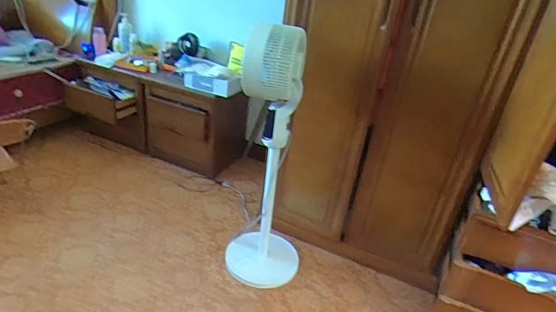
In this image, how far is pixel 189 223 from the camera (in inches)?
71.86

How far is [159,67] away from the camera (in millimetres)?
2135

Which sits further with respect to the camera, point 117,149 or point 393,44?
point 117,149

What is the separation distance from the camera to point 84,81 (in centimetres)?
220.7

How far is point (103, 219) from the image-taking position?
5.791 ft

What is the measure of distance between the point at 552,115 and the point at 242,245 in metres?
1.208

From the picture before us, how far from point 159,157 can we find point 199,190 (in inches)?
16.47

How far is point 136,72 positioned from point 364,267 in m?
1.561

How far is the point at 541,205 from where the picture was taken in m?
1.109

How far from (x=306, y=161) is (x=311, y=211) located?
28.6 centimetres

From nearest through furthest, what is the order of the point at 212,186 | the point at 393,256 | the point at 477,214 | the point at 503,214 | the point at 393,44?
the point at 503,214 → the point at 477,214 → the point at 393,44 → the point at 393,256 → the point at 212,186

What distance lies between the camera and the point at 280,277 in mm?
1554

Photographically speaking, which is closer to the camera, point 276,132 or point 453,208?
point 276,132

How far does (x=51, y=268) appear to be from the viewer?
145.3 centimetres

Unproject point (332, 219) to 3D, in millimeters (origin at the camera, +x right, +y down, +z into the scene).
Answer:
(247, 292, 1726)

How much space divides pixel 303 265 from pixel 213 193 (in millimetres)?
664

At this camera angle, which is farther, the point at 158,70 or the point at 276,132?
the point at 158,70

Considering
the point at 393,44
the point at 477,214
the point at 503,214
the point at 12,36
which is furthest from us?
the point at 12,36

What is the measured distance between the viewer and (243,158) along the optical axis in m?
2.288

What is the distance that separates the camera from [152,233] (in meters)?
1.728

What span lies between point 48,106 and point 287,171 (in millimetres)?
1618

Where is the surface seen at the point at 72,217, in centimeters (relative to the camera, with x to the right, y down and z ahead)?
(-95.5, 28.6, 173.2)

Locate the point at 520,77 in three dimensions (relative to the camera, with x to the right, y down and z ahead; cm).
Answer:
(71.4, -23.1, 112.9)
